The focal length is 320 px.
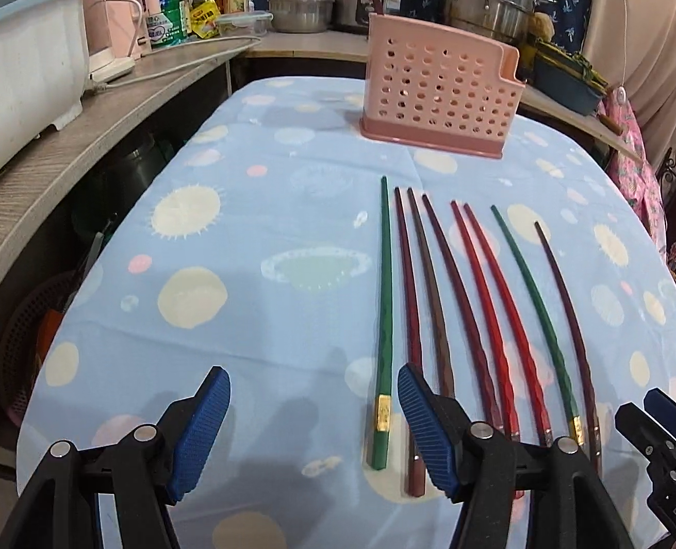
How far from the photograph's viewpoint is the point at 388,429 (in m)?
0.149

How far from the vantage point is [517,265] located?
232 millimetres

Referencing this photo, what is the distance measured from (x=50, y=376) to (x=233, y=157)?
0.260 meters

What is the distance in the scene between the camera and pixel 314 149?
31.1cm

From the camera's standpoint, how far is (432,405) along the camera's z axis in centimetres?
8.7

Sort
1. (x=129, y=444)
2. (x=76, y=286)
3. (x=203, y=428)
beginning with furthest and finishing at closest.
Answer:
1. (x=76, y=286)
2. (x=203, y=428)
3. (x=129, y=444)

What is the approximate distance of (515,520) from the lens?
0.115 metres

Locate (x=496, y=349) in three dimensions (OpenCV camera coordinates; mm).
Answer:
(103, 47, 181)

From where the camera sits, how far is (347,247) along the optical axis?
0.744 ft

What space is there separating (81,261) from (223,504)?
0.479 meters

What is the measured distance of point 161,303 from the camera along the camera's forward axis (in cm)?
18.4

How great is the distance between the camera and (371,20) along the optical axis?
0.244 meters

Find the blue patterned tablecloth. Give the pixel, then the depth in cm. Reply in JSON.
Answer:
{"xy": [259, 219], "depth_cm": 23.9}

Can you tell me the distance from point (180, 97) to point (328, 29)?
53.7 cm

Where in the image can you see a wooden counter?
[27,198]

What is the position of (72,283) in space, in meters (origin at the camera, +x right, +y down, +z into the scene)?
(-0.440, 0.011, 0.392)

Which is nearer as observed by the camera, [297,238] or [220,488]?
[220,488]

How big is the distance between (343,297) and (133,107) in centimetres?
29.8

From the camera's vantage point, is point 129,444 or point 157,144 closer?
point 129,444

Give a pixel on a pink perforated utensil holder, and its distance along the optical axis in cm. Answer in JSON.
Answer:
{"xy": [440, 89], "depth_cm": 28.8}
